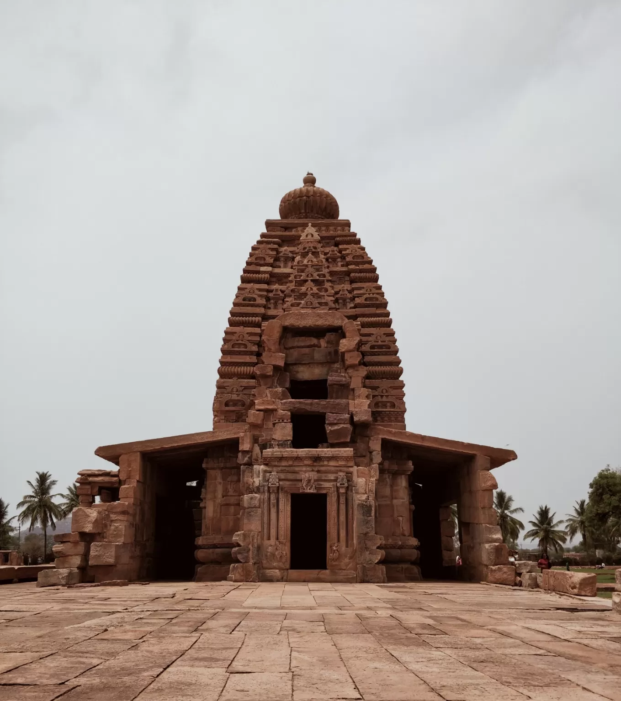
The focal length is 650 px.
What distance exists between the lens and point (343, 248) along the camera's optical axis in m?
23.8

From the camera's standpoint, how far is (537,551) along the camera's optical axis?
51875 millimetres

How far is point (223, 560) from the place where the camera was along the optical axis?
57.2 feet

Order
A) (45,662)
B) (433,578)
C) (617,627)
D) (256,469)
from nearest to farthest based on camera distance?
1. (45,662)
2. (617,627)
3. (256,469)
4. (433,578)

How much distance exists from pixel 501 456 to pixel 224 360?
8.99m

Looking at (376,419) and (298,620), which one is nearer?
(298,620)

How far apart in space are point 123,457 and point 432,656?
12873mm

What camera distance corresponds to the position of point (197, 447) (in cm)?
1781

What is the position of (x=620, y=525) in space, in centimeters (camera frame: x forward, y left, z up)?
(4219, -1996, -1129)

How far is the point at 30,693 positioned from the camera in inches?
165

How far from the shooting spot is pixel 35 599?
1104 cm

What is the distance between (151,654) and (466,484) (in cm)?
1391

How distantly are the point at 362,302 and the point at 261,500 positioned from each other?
877cm

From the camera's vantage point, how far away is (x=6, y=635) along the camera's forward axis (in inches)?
264

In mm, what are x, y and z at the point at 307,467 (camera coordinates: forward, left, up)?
(16203, 68, -2901)

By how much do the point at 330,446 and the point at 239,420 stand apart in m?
3.59

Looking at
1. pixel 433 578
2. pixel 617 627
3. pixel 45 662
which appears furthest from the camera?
pixel 433 578

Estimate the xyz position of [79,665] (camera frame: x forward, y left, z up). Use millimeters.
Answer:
(5102, 1802, -2455)

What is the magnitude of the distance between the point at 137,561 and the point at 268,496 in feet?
13.1

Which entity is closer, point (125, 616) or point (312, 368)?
point (125, 616)

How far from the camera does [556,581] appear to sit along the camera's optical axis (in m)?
12.7

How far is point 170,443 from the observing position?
16.9 m

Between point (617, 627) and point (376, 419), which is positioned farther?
point (376, 419)
